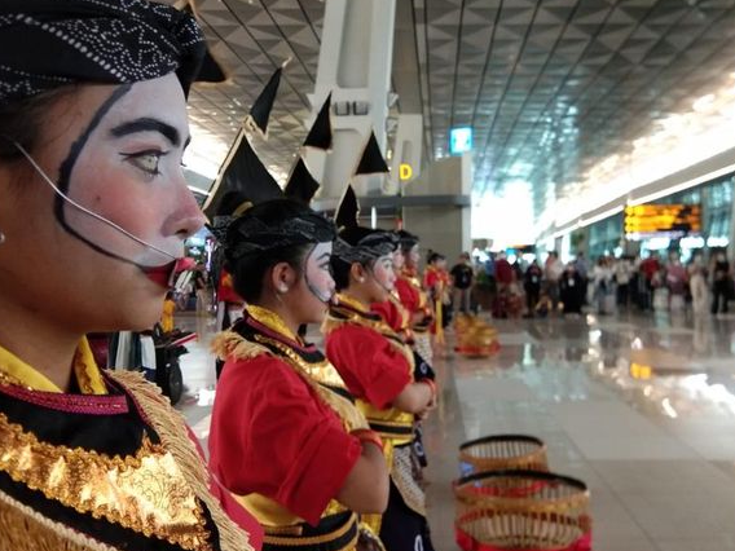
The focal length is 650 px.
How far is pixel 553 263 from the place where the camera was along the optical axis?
18601 mm

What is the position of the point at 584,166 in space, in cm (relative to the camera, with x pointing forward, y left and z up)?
(3487, -1170, 589)

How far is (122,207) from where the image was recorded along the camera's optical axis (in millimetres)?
813

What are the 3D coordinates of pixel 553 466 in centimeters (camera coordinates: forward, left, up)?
(482, -140, -144)

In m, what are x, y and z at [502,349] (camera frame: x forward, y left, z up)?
(11.39, -2.39, -1.32)

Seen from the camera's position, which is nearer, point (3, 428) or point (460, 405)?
point (3, 428)

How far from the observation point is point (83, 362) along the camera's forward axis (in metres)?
0.91

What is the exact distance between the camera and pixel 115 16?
816 mm

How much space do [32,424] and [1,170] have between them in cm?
29

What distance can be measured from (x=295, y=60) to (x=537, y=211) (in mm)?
44812

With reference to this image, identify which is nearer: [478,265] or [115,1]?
[115,1]

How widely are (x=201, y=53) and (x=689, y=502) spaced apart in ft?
13.8

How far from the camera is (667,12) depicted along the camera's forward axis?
14111 millimetres

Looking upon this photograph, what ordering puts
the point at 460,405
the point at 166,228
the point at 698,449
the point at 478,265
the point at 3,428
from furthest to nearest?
the point at 478,265 → the point at 460,405 → the point at 698,449 → the point at 166,228 → the point at 3,428

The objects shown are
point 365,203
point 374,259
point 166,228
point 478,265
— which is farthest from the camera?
point 478,265

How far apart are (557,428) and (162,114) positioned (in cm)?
565

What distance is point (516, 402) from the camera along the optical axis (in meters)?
6.98

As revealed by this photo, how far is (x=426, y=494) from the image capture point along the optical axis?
4.39m

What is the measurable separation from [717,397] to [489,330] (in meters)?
4.28

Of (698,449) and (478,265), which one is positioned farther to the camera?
(478,265)

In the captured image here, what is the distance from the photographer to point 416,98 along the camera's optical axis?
66.1 ft

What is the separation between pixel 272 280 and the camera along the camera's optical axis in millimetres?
1908

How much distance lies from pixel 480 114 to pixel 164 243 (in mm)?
24231
